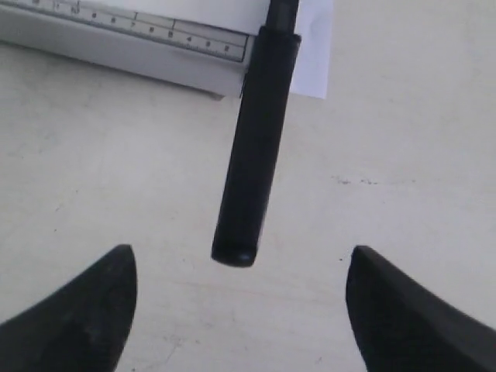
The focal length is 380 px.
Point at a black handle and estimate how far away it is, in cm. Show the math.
Pixel: (262, 111)
Edges: (232, 265), (278, 31)
Apparent size = sqrt((278 - 232)^2 + (265 - 31)^2) = 238 px
True size: about 10.4 cm
Depth = focal length * true size / apparent size = 380 * 10.4 / 238 = 16.6 cm
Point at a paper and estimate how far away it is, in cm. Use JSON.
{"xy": [243, 15], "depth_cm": 21.3}
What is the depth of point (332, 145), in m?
0.238
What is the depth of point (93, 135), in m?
0.220
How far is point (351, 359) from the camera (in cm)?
20.1
